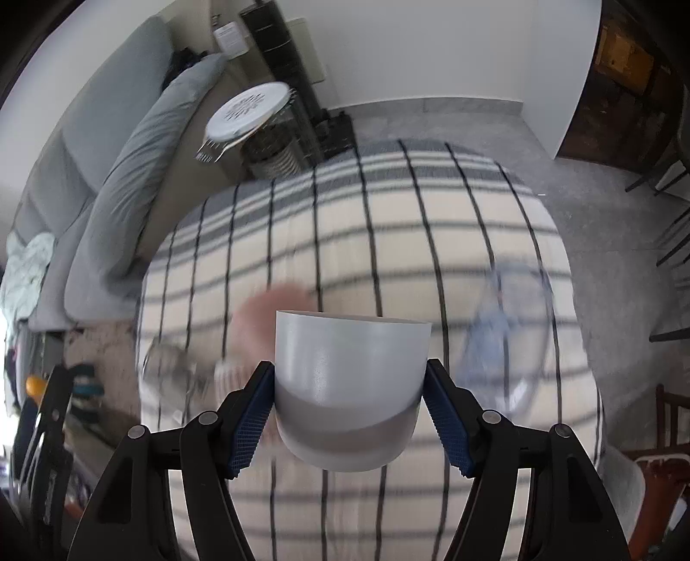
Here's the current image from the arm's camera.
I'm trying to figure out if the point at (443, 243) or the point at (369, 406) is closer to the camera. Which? the point at (369, 406)
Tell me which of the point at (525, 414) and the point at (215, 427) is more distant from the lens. the point at (525, 414)
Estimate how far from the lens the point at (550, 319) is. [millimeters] around 206 mm
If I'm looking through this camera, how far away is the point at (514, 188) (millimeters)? around 253 mm
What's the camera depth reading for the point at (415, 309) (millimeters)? around 240 mm
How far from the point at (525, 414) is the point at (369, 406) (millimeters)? around 198 mm
